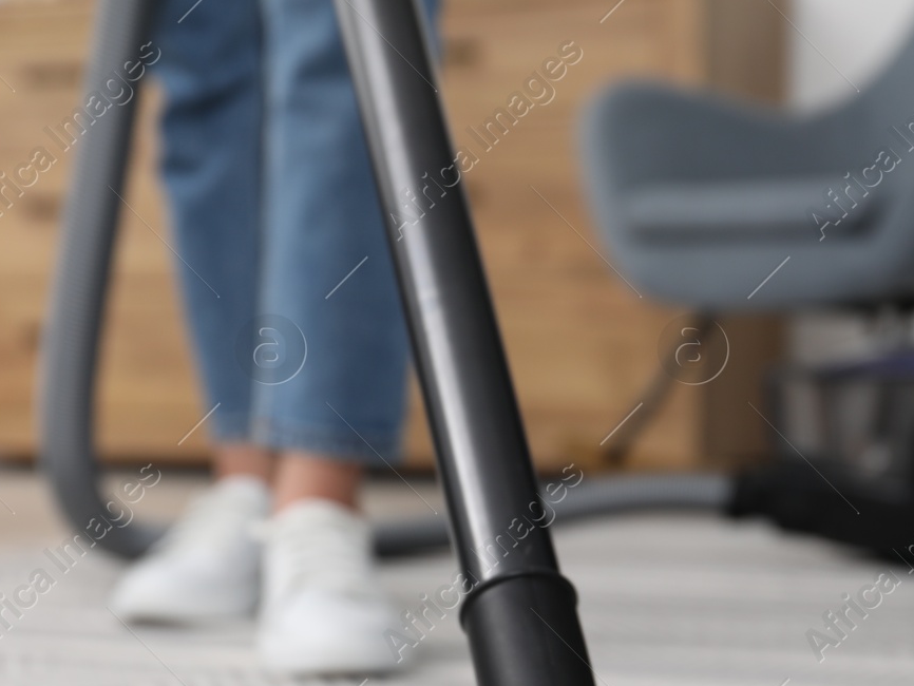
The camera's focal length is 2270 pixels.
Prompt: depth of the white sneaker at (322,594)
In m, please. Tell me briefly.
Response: It's roughly 1.31 m from the lens.

